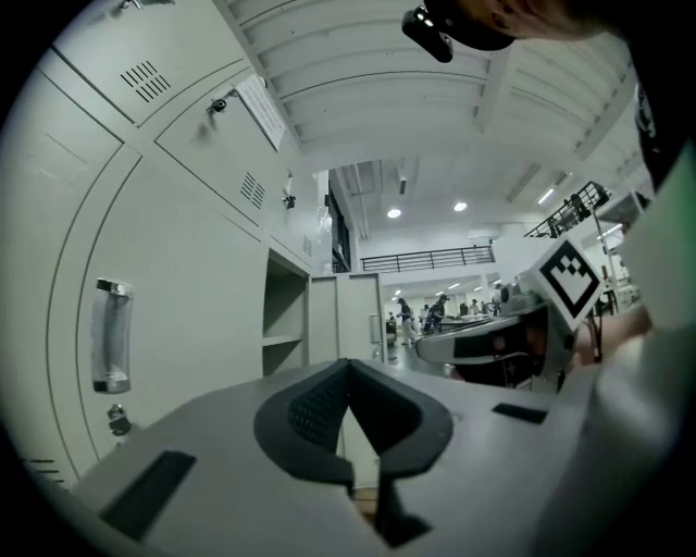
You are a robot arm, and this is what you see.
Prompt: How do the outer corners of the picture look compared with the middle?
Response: Dark, almost black

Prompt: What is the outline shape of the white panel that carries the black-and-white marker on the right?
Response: A tilted square, like a diamond

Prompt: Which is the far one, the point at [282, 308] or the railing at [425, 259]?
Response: The railing at [425, 259].

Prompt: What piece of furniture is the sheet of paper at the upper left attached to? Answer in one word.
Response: Locker

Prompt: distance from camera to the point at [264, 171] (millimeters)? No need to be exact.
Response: 348 mm.

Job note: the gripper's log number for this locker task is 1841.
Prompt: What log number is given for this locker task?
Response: The log number for this locker task is 1841.

